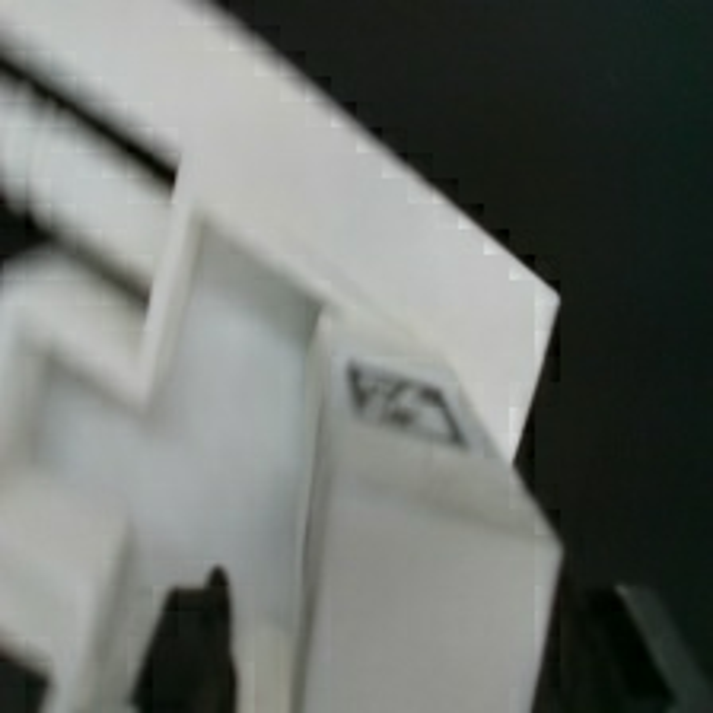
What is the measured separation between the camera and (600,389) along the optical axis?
16.3cm

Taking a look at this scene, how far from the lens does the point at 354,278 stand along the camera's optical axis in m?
0.123

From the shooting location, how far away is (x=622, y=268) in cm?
15.8

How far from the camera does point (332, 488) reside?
6.4 centimetres

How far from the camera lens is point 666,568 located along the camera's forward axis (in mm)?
175

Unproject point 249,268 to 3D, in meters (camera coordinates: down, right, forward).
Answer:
(-0.013, -0.032, 0.146)

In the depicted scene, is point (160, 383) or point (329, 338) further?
point (160, 383)

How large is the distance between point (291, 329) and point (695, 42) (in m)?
0.131

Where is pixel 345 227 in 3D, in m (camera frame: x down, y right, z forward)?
(-0.017, -0.004, 0.121)

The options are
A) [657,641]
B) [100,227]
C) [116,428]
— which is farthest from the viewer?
[116,428]

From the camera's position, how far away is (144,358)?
4.74 inches

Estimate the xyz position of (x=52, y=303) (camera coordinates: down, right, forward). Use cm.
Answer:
(-0.6, -7.4, 12.1)

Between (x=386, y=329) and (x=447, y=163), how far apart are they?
4.1cm

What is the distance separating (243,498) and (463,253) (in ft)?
0.260

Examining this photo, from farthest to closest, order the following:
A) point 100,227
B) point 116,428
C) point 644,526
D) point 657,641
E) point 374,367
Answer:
1. point 644,526
2. point 116,428
3. point 100,227
4. point 374,367
5. point 657,641

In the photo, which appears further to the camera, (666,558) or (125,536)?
(666,558)

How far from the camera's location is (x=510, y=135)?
14.9 centimetres

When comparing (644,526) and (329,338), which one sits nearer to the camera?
(329,338)

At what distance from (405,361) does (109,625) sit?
10.8 centimetres

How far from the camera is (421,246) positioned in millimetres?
124

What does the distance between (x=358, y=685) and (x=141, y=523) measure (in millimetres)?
108

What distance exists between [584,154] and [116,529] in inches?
5.96

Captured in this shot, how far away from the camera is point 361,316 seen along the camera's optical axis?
12.5 centimetres
